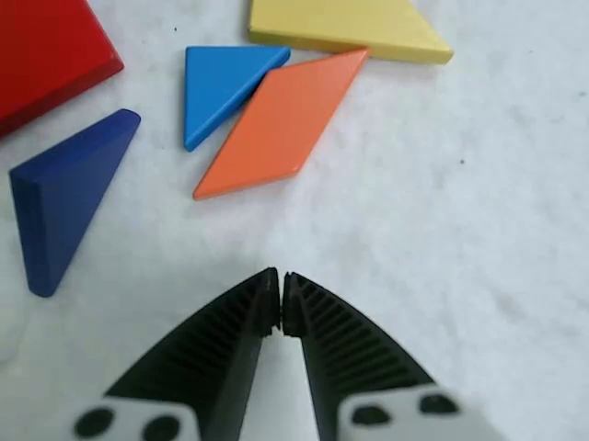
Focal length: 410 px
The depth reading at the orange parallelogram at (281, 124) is 13.2 cm.
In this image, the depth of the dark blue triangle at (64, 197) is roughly 11.7 cm.
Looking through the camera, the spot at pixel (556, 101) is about 14.6 cm away.
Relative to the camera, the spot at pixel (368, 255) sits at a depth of 13.8 cm.
